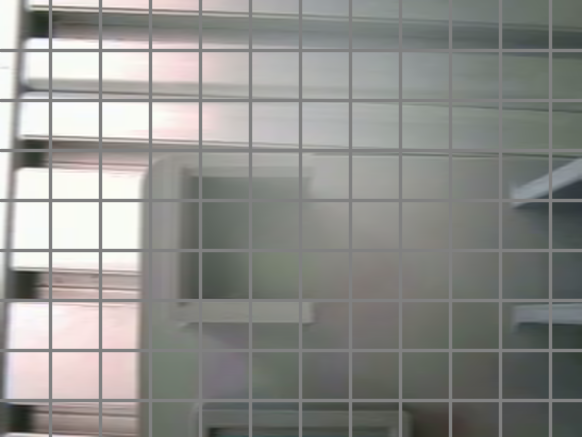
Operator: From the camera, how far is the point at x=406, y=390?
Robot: 17.0 centimeters
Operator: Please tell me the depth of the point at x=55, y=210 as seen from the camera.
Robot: 18.1 centimeters
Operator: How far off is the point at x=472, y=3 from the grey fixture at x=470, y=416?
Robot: 12.4 centimeters
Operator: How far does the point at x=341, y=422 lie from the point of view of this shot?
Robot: 15.6 centimeters
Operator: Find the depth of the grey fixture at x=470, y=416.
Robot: 16.9 centimeters
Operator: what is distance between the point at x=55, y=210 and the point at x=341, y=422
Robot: 10.4 centimeters
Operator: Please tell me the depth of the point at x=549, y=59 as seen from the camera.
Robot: 19.3 centimeters
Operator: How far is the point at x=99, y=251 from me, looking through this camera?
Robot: 18.0 centimeters
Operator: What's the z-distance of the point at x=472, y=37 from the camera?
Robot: 19.5 centimeters
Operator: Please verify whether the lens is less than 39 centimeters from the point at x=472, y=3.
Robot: yes
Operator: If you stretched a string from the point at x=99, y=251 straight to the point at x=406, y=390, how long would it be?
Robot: 9.9 centimeters
